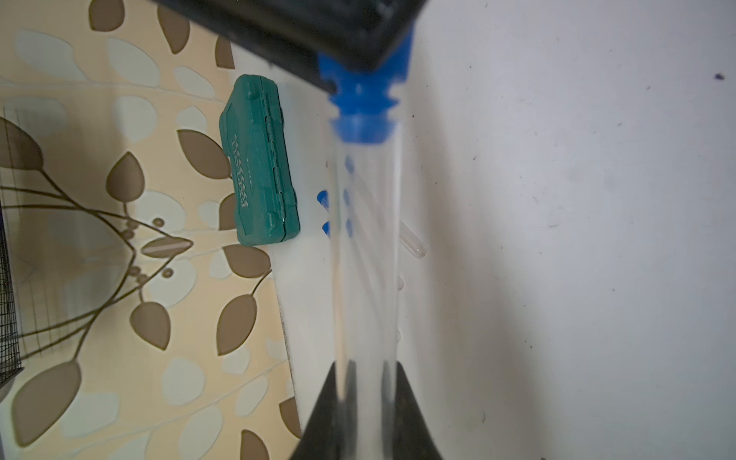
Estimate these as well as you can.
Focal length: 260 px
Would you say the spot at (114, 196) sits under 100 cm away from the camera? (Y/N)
Y.
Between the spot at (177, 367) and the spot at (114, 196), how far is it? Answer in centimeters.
~30.3 cm.
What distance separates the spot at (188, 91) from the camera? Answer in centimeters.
~52.9 cm.
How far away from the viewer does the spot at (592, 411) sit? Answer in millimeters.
~154 mm.
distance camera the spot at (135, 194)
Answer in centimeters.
~45.8 cm.
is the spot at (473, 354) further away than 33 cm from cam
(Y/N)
N.
